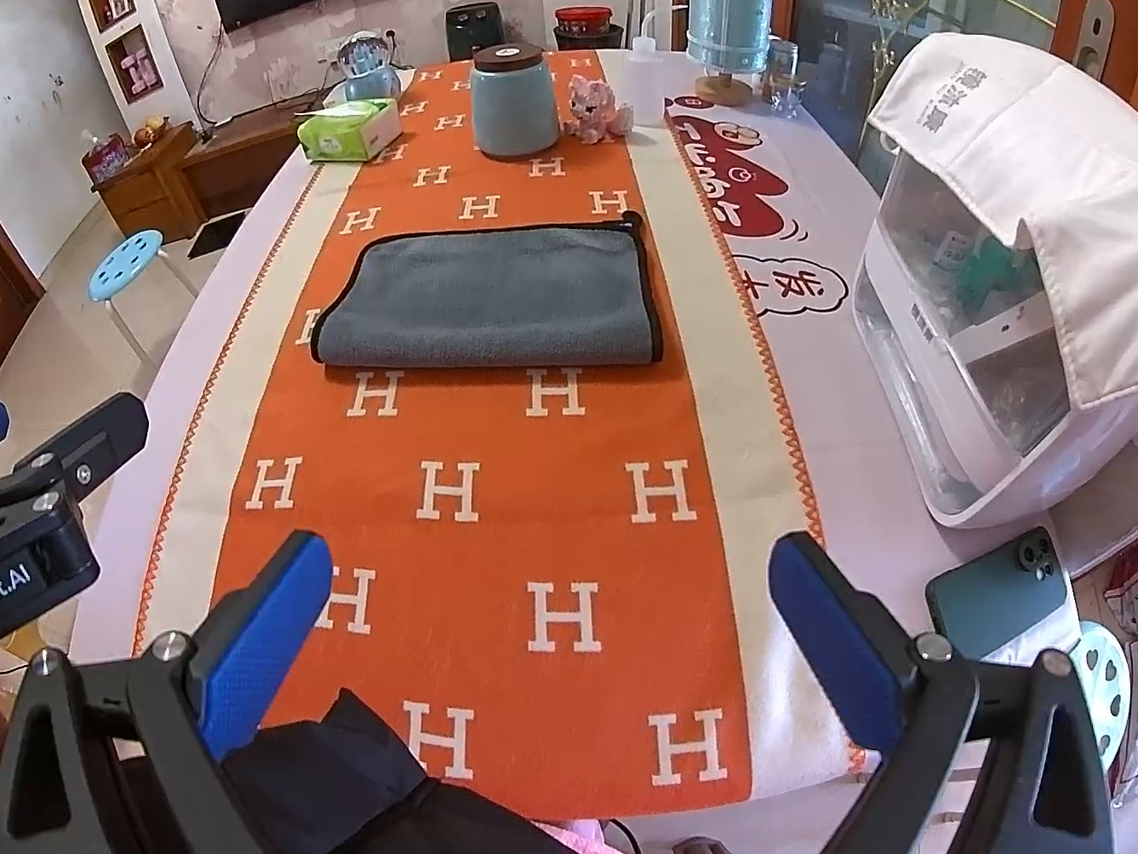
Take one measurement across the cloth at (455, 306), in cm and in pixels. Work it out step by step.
Actual size ≈ 29.4 cm
Endpoints: (319, 319), (648, 288)
Size in the image = √((648 − 319)² + (319 − 288)²) = 330 px
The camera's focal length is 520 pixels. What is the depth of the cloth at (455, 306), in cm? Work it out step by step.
Depth = focal length × actual size / size in the image = 520 × 29.4 / 330 = 46.3 cm
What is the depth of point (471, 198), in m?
0.589
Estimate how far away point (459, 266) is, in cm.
49.7
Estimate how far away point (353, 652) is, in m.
0.291
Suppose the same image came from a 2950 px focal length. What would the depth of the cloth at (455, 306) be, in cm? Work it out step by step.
Depth = focal length × actual size / size in the image = 2950 × 29.4 / 330 = 262.8 cm
